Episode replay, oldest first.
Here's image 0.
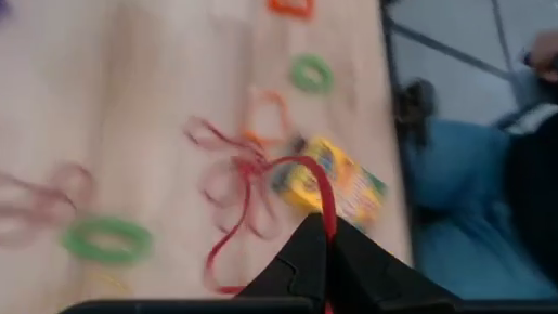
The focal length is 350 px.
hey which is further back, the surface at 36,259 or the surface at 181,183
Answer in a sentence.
Of the surface at 36,259 and the surface at 181,183, the camera is farther from the surface at 181,183.
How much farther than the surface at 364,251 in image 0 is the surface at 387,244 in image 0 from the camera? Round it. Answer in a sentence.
The surface at 387,244 in image 0 is farther from the camera than the surface at 364,251 in image 0 by 12 inches.
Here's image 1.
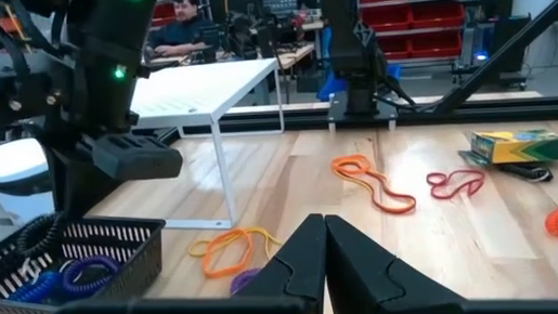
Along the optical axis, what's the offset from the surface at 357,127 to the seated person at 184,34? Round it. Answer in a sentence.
Along the optical axis, the seated person at 184,34 lies beyond the surface at 357,127 by 80 inches.
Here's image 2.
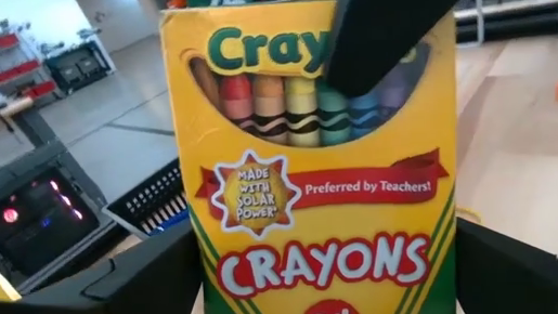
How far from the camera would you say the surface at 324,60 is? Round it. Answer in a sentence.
From where the picture was taken, the surface at 324,60 is about 3 inches away.
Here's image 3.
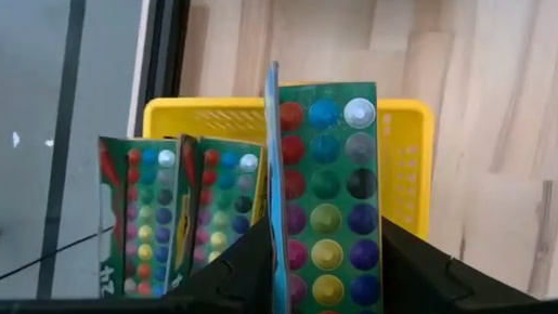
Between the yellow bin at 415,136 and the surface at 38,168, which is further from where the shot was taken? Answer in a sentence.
Of the surface at 38,168 and the yellow bin at 415,136, the more remote from the camera is the surface at 38,168.
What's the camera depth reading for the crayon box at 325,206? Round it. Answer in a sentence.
The crayon box at 325,206 is at a depth of 3 inches.
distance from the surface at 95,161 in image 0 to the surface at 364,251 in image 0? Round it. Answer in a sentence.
The direct distance between the surface at 95,161 in image 0 and the surface at 364,251 in image 0 works out to 11 inches.
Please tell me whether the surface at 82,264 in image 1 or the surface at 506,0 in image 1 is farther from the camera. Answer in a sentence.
Of the surface at 82,264 in image 1 and the surface at 506,0 in image 1, the more distant from the viewpoint is the surface at 506,0 in image 1.
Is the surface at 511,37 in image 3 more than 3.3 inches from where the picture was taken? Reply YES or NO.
YES.
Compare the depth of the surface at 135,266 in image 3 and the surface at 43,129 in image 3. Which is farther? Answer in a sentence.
Between the surface at 135,266 in image 3 and the surface at 43,129 in image 3, the one lying at greater depth is the surface at 43,129 in image 3.
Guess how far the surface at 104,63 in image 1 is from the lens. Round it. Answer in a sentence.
The surface at 104,63 in image 1 sits 10 inches from the camera.
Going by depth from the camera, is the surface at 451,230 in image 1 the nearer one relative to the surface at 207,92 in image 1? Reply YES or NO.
YES.
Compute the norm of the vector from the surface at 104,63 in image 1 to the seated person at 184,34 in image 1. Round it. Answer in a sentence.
From the surface at 104,63 in image 1 to the seated person at 184,34 in image 1 it is 103 inches.
